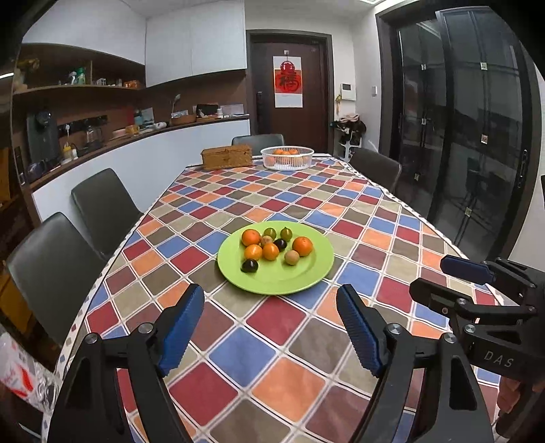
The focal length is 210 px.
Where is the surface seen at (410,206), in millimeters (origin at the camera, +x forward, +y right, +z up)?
(1616, 1304, 231)

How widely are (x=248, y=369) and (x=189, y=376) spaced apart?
8.0cm

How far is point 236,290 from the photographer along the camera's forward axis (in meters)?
0.343

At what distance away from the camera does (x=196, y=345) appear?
251 millimetres

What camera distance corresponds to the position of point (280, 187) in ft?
2.450

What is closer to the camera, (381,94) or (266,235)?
(266,235)

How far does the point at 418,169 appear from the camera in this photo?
56.57 inches

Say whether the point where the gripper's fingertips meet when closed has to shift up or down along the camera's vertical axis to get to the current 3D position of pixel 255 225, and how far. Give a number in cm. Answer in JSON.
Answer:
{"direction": "up", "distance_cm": 5.0}

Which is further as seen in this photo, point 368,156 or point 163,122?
point 163,122

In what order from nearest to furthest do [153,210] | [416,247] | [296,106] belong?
[416,247] < [153,210] < [296,106]

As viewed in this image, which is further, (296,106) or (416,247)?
(296,106)

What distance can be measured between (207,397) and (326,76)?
9.043 feet

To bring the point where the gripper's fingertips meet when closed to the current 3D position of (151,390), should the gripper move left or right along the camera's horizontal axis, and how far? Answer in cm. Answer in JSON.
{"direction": "left", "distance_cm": 3.9}

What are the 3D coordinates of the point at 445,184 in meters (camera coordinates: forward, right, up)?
(1.102, 1.277, 0.345)

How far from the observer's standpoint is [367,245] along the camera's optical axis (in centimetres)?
43.3

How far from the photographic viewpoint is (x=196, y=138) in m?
1.815

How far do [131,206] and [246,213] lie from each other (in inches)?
34.12

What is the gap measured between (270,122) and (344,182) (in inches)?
73.22

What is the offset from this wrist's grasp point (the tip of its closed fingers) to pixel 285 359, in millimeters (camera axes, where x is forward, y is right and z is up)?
(105, 20, -130)

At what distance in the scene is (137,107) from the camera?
1.707m

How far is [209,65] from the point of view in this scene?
1431 millimetres

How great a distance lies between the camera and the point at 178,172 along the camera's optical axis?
194.6cm

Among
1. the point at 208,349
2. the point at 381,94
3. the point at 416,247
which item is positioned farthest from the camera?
the point at 381,94

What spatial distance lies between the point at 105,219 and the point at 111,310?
770mm

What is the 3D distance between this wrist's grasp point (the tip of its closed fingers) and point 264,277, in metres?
0.237

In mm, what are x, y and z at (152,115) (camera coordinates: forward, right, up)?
(1810, -1316, 1300)

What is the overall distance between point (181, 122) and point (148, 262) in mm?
1923
